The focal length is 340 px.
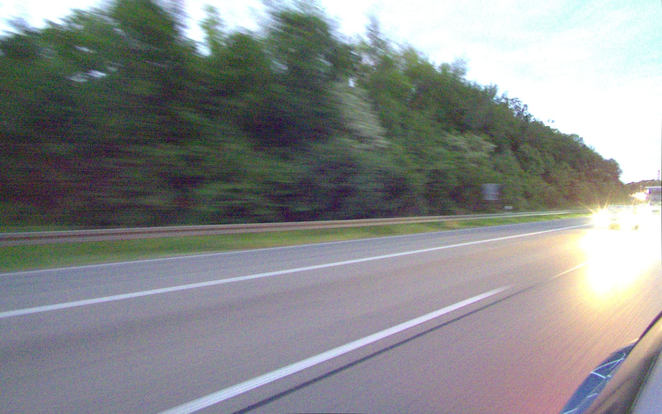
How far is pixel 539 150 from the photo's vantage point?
67087 mm

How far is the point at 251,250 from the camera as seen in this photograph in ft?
36.2

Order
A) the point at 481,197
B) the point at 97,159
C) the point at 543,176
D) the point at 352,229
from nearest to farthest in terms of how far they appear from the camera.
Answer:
the point at 352,229
the point at 97,159
the point at 481,197
the point at 543,176

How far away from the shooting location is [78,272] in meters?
7.58

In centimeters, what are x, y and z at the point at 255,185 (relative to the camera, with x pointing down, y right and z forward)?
(-116, -500, 2403)

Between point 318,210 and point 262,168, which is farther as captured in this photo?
point 318,210

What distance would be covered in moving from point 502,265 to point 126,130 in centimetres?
2347

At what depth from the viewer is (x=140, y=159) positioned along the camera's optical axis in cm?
2450

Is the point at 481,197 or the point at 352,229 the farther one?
the point at 481,197

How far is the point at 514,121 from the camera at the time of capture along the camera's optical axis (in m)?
64.7

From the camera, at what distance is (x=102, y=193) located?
24.0 m

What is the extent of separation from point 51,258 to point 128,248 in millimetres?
1701

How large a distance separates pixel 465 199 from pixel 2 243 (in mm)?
43499

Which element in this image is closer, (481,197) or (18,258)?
(18,258)

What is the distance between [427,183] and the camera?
121ft

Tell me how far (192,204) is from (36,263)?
1859 cm

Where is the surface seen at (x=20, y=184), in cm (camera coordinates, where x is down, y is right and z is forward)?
(-137, -2379, 2660)

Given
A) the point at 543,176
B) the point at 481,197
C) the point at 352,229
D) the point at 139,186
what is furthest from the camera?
the point at 543,176

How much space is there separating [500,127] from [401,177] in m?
32.9

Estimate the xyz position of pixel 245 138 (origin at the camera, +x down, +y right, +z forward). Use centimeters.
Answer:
(-473, -622, 2619)

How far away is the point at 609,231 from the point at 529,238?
7.72 m

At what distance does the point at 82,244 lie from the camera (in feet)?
30.9

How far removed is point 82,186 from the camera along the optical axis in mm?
25518
